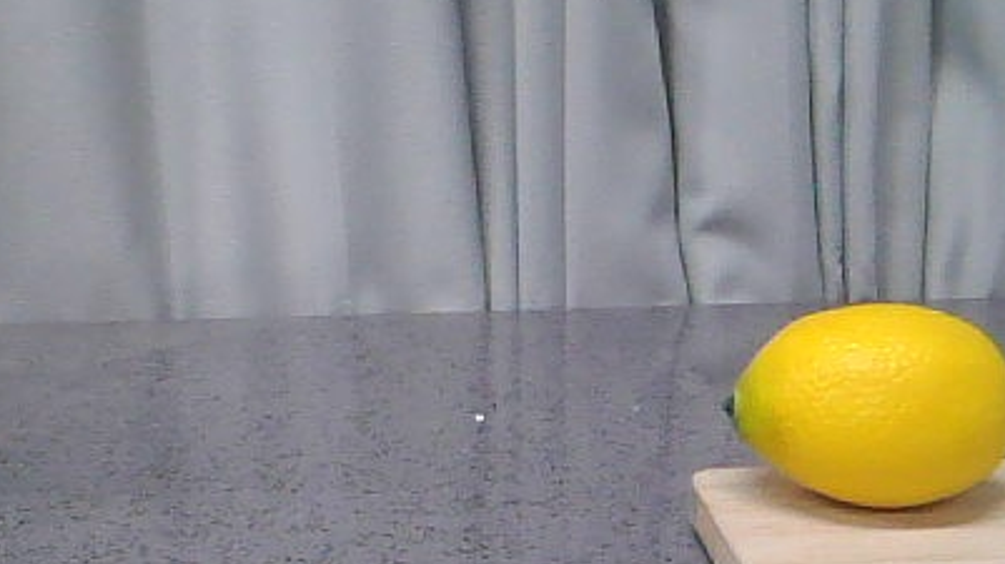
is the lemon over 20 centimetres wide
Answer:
No
